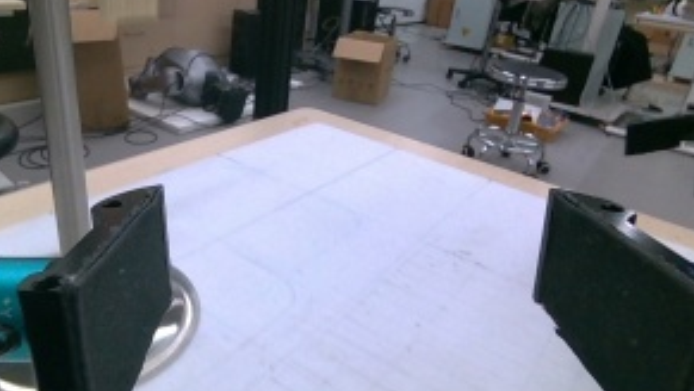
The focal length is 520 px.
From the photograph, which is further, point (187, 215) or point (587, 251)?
point (187, 215)

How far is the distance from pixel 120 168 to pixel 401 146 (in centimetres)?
35.5

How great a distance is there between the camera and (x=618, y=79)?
3.598 m

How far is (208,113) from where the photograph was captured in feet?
8.307

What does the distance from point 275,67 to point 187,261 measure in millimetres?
1179

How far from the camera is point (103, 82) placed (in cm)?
214.3

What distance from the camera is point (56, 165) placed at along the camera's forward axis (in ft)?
0.907

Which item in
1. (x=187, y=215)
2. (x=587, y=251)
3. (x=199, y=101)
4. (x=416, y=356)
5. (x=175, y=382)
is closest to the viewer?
(x=587, y=251)

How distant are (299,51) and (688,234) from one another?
3.352 m

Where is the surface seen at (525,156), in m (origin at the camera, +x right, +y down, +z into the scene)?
(0.801, -0.179, 2.412)

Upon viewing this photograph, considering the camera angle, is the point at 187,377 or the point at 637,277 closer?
the point at 637,277

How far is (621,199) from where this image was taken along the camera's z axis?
229.3 cm

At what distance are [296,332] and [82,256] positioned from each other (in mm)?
285

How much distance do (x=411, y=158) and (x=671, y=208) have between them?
6.771ft

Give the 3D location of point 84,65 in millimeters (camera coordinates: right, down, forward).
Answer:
(-1102, -547, 2079)

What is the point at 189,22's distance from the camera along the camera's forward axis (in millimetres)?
3031

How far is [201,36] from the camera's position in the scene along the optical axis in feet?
10.291

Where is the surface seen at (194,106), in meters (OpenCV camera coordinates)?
(-0.776, -0.454, 2.566)

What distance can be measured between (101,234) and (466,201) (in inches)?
20.38

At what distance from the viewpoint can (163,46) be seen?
2911 millimetres

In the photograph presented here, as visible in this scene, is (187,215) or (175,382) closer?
(175,382)

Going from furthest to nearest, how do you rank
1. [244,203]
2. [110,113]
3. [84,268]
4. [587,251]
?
[110,113] > [244,203] > [587,251] > [84,268]

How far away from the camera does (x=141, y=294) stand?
84 mm
